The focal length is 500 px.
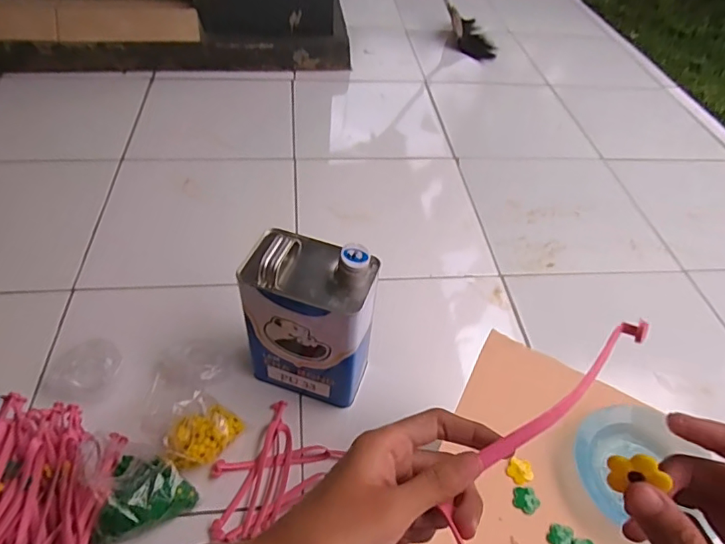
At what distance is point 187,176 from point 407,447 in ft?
3.239

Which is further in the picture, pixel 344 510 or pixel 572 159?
pixel 572 159

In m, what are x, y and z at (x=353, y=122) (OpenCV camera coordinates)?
(-0.028, -0.461, 1.526)

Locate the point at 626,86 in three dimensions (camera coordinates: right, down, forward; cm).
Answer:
(86.7, -61.0, 162.6)

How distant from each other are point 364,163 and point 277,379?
60.4 centimetres

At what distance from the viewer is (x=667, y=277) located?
971 mm

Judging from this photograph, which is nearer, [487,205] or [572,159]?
[487,205]

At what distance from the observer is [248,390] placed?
757mm

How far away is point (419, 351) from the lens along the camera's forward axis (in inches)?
34.12

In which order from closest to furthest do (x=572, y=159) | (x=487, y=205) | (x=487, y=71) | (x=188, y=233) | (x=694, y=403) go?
(x=694, y=403), (x=188, y=233), (x=487, y=205), (x=572, y=159), (x=487, y=71)

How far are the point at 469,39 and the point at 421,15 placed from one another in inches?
20.93

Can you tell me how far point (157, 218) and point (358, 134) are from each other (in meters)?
0.745

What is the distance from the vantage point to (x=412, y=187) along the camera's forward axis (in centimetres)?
111.9

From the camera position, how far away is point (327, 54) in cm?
143.1

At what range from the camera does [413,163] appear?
3.867ft

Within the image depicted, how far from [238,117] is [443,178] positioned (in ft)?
1.710

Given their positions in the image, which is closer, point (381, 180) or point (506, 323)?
point (506, 323)

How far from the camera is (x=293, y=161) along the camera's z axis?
1147mm

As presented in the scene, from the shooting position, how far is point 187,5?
4.337ft

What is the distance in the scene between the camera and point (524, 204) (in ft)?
3.629

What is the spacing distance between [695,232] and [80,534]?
125.8cm

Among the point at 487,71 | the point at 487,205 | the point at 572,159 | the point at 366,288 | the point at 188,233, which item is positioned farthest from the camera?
the point at 487,71

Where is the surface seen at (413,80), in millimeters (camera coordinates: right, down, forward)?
(158, -589, 1527)
